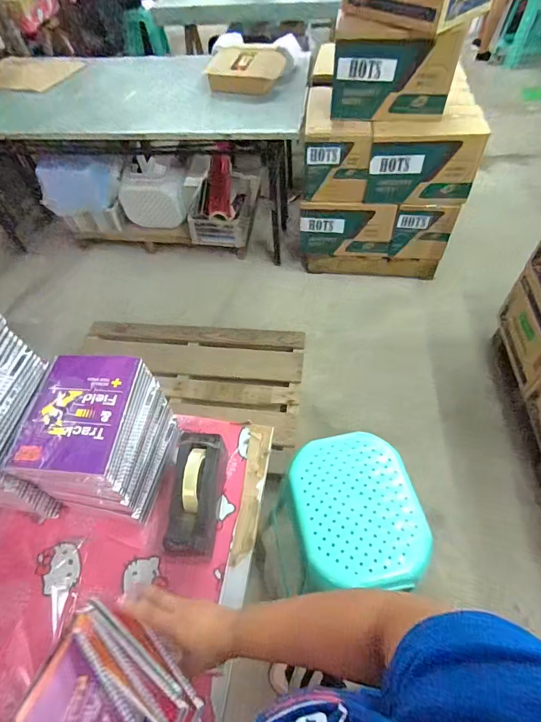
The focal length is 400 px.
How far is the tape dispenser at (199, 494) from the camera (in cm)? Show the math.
Opposite edges: (206, 434), (186, 556)
Actual size ≈ 21.9 cm
Size in the image = √((206 − 186)² + (556 − 434)²) = 124 px
Distance = focal length × actual size / size in the image = 400 × 21.9 / 124 = 70.6 cm
